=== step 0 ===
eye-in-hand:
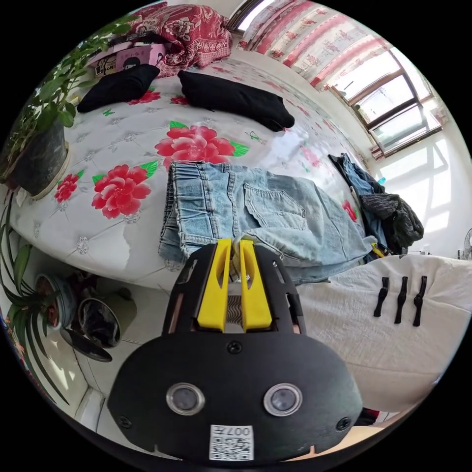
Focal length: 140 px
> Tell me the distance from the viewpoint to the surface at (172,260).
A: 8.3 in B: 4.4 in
A: 8.3 in
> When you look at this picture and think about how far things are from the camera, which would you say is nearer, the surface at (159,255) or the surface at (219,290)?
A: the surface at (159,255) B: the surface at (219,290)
B: the surface at (219,290)
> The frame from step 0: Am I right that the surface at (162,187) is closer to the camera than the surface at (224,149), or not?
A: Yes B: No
A: Yes
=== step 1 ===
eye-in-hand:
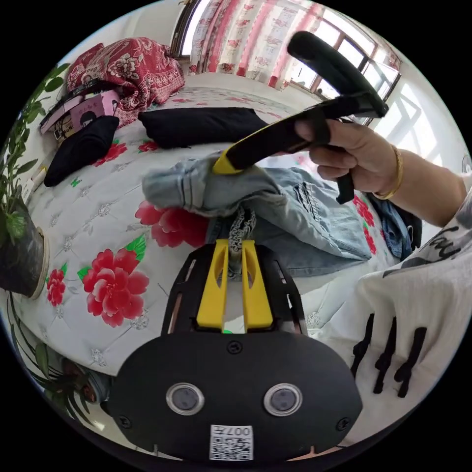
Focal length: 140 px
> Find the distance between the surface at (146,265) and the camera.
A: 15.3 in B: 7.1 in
B: 7.1 in
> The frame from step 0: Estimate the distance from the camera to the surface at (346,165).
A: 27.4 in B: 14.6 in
A: 27.4 in
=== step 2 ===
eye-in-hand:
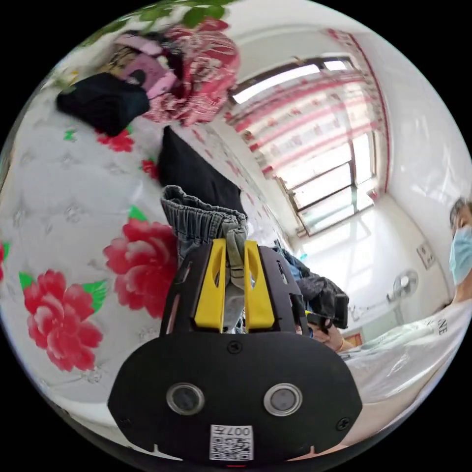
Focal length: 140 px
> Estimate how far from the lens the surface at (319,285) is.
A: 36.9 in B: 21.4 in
A: 36.9 in
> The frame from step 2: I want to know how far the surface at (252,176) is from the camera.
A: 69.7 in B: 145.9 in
A: 69.7 in
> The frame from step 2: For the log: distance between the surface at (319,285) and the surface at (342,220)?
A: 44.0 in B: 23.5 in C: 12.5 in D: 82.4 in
D: 82.4 in
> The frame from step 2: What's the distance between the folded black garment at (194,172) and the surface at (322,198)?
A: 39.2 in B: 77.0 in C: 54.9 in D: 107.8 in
D: 107.8 in
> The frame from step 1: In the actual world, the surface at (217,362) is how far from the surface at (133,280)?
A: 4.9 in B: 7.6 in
B: 7.6 in
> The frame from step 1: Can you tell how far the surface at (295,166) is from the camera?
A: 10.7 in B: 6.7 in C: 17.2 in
C: 17.2 in
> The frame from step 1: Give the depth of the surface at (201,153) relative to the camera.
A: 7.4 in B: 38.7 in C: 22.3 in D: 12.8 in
D: 12.8 in
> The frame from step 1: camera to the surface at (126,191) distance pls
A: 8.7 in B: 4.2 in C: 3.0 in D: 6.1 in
A: 8.7 in
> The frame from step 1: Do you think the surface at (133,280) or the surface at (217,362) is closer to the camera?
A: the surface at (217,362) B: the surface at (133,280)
A: the surface at (217,362)
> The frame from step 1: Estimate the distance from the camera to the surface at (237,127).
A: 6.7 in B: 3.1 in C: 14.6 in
C: 14.6 in
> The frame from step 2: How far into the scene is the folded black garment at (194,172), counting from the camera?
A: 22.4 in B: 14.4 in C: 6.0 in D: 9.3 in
B: 14.4 in
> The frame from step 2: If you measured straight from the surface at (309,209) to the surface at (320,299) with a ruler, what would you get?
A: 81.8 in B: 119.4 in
A: 81.8 in
